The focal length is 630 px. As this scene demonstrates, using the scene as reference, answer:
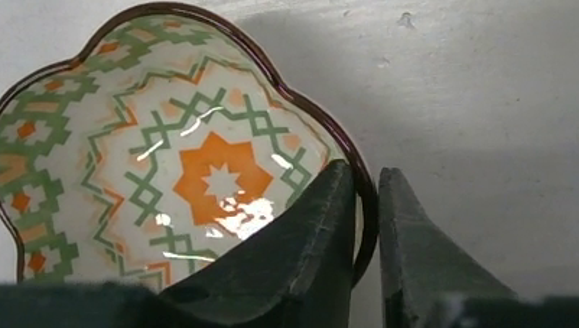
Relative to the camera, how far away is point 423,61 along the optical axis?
163mm

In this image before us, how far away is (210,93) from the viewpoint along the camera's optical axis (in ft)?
0.574

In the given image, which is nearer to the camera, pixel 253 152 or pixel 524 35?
pixel 524 35

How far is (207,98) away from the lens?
0.176 metres

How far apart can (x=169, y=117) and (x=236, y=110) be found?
0.76 inches

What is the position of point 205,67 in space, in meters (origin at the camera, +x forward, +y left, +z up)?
(0.169, 0.022, 0.026)

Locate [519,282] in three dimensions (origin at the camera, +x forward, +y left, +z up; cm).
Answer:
(16.9, -6.4, -3.3)

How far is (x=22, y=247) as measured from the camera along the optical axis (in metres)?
0.172

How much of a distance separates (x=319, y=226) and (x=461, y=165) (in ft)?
0.248

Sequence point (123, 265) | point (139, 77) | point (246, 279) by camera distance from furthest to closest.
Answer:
1. point (123, 265)
2. point (139, 77)
3. point (246, 279)

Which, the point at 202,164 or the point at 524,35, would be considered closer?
the point at 524,35

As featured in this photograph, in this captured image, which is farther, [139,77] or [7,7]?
[7,7]

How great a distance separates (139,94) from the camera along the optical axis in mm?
176

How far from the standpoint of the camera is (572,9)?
14.8 centimetres

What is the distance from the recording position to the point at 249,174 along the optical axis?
0.180m

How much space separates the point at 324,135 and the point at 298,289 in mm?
85

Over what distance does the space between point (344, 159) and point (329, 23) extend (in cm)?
4.4

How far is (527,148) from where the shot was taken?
160mm

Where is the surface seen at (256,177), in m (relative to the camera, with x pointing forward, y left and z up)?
(0.180, 0.009, -0.003)

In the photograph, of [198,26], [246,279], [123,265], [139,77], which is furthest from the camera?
[123,265]

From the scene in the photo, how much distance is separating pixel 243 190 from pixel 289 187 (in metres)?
0.014

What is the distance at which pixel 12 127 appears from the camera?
0.544 ft

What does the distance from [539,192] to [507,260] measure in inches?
0.84
